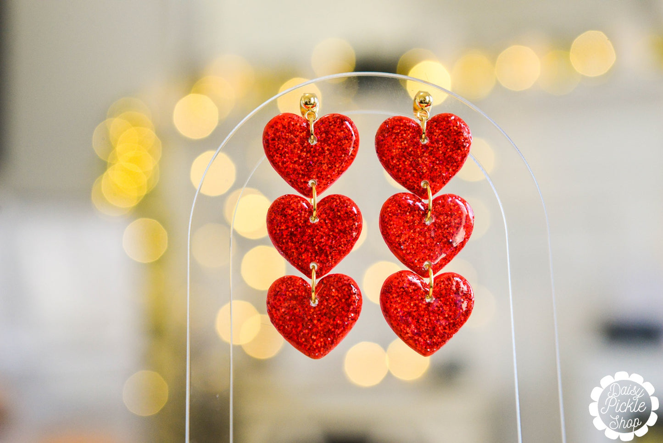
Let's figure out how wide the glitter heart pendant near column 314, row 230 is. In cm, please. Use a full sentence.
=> Width-wise, the glitter heart pendant near column 314, row 230 comes in at 2.2 cm.
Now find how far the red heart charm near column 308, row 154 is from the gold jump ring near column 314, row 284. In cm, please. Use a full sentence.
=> The direct distance between the gold jump ring near column 314, row 284 and the red heart charm near column 308, row 154 works out to 3.0 cm.
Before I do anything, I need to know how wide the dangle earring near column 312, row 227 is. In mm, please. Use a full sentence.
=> In reality, the dangle earring near column 312, row 227 is 21 mm wide.
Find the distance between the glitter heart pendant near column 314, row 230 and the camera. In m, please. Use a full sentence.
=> The glitter heart pendant near column 314, row 230 has a depth from the camera of 0.169 m.
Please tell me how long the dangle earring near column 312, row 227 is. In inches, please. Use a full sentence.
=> The real-world length of the dangle earring near column 312, row 227 comes to approximately 2.4 in.
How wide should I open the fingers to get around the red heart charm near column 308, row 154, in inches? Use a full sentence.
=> The width across the red heart charm near column 308, row 154 works out to 0.9 in.
